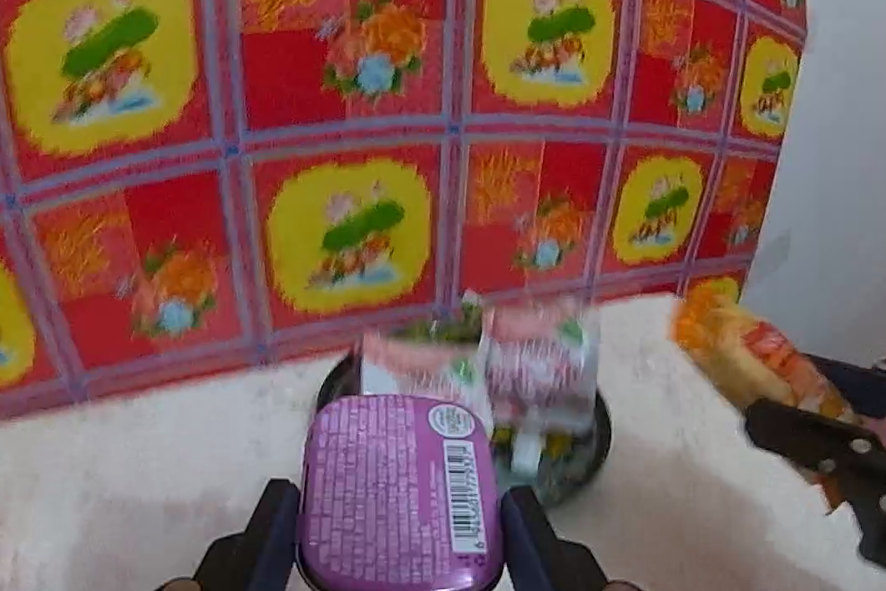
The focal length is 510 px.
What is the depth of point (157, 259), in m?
0.302
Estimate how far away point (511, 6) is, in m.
0.273
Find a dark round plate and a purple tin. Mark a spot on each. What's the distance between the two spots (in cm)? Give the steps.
Dark round plate: at (573, 461), depth ≈ 27.3 cm
Purple tin: at (397, 525), depth ≈ 11.0 cm
Gap in the image plane ≈ 10.1 cm
Depth gap = 27.3 - 11.0 = 16.3 cm
Total distance = √(gap in the image plane² + depth gap²) = √(10.1² + 16.3²) = 19.2 cm
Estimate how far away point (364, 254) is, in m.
0.355
